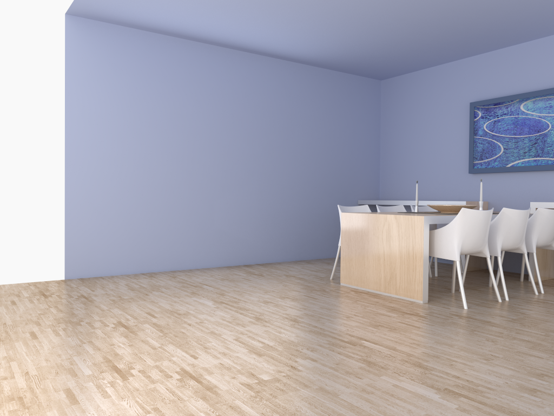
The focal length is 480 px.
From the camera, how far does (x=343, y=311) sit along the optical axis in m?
3.65

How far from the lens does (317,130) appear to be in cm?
675

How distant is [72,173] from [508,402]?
4.40 metres

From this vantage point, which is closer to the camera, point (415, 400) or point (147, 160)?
point (415, 400)

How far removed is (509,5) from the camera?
14.9 ft

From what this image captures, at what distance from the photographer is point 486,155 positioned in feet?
19.5

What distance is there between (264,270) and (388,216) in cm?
197

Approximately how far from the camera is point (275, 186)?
250 inches

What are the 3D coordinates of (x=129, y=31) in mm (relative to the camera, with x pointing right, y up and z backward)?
(-1613, 1925, -5229)

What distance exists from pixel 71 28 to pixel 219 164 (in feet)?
7.05

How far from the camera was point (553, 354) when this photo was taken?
2.66 m

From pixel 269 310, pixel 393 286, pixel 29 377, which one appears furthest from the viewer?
pixel 393 286

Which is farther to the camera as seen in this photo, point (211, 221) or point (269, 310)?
point (211, 221)

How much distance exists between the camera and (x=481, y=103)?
19.6 feet

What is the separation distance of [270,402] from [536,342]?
1.83 m

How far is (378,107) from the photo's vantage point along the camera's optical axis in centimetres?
742

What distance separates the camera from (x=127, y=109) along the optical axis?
5.24 meters

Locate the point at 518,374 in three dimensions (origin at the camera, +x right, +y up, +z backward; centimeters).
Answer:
(118, -81, -235)

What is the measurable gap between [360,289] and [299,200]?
2296mm

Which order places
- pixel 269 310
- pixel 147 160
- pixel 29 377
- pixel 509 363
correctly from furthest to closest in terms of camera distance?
1. pixel 147 160
2. pixel 269 310
3. pixel 509 363
4. pixel 29 377

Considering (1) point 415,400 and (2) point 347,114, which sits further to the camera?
(2) point 347,114

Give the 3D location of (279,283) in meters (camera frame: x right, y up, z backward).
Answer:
(0.02, -0.76, -4.81)

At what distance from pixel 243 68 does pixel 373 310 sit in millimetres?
3658
